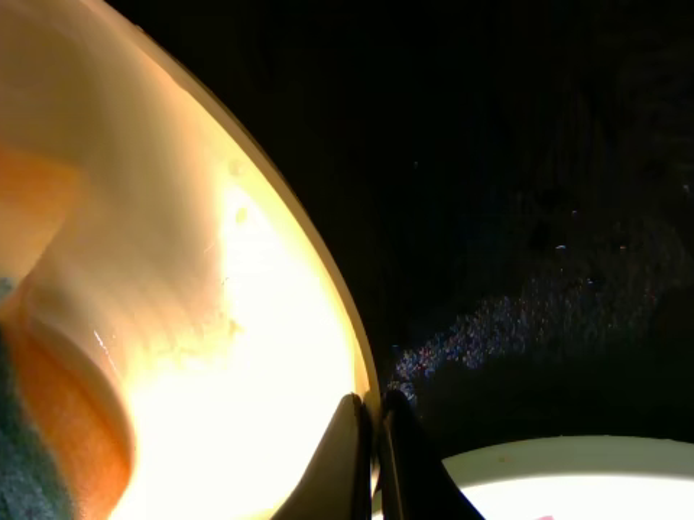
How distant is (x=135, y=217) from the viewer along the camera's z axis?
0.308ft

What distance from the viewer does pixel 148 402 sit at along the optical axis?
0.112 m

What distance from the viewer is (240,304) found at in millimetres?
98

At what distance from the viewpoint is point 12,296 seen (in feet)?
0.350

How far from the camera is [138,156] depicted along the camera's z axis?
0.088 metres

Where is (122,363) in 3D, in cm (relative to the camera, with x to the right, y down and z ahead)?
(-5.2, 2.4, 11.0)

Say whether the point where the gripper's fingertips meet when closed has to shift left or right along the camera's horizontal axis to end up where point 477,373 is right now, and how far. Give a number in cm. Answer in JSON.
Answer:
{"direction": "right", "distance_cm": 2.7}

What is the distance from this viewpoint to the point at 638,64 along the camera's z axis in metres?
0.072

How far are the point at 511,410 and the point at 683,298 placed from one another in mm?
45

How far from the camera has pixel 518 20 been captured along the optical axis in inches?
2.77

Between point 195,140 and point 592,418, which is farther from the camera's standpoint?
point 592,418

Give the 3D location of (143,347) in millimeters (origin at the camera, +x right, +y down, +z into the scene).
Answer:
(-46, 20, 107)

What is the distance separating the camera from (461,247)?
0.091 metres

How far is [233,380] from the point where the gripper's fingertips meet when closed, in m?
0.031

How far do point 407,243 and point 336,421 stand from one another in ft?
0.117

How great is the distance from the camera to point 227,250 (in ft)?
0.304

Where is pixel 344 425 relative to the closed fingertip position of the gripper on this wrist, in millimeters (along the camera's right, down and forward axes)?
(-3, -6, -14)

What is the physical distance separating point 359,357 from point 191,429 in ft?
0.151

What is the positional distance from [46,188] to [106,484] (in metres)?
0.075

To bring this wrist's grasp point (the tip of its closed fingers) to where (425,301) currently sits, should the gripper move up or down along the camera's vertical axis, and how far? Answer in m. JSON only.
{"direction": "up", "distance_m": 0.026}

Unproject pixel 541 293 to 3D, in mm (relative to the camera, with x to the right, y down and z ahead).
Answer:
(40, 7, 94)

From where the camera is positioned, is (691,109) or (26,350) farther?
(26,350)

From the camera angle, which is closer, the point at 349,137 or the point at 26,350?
the point at 349,137

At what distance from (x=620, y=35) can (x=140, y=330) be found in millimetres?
107

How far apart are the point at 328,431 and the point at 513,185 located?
0.177 feet
